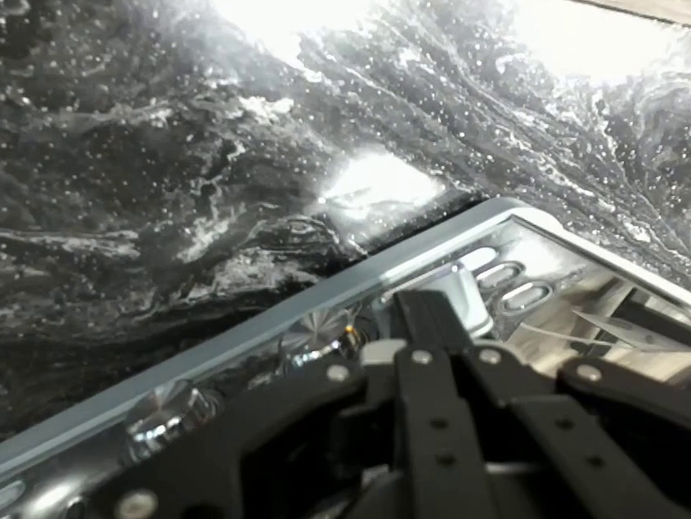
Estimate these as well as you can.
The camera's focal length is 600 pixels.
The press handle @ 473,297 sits 8.0 in from the camera.
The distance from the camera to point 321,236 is 9.7 in.
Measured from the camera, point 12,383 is 8.8 in away.
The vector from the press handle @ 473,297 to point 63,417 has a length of 6.2 in.
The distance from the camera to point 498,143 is 10.3 in.
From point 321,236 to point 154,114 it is 3.2 in.
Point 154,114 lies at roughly 8.4 in from the camera.
